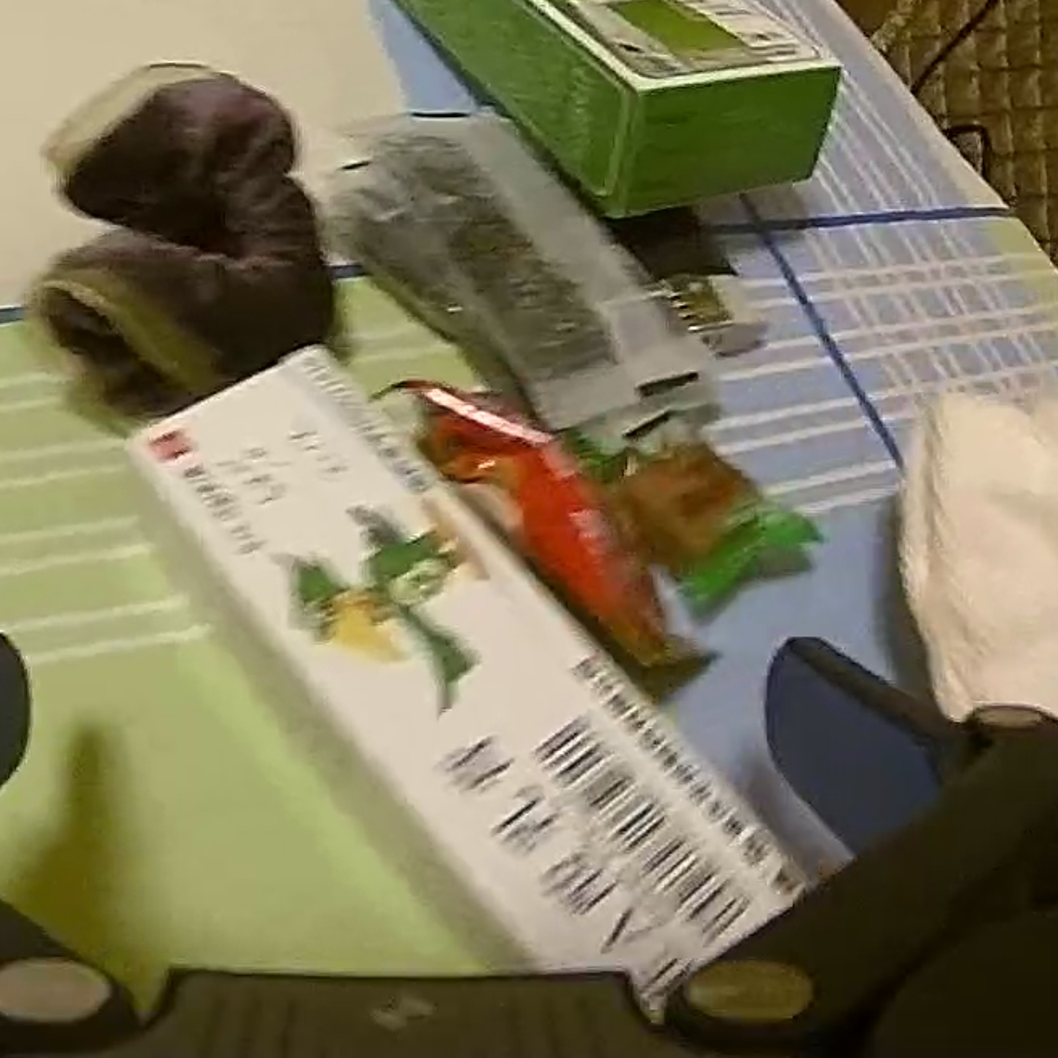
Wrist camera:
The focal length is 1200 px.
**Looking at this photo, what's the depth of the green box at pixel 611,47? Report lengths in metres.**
Approximately 0.239 metres

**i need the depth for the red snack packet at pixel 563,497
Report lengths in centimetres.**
Approximately 18.9 centimetres

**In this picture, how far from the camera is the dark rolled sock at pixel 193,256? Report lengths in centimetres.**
Approximately 20.5 centimetres

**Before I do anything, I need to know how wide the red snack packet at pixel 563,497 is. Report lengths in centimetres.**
Approximately 1.6 centimetres

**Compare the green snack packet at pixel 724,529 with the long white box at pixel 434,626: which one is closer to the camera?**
The long white box

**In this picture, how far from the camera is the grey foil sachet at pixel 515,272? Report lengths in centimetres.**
Approximately 22.8 centimetres

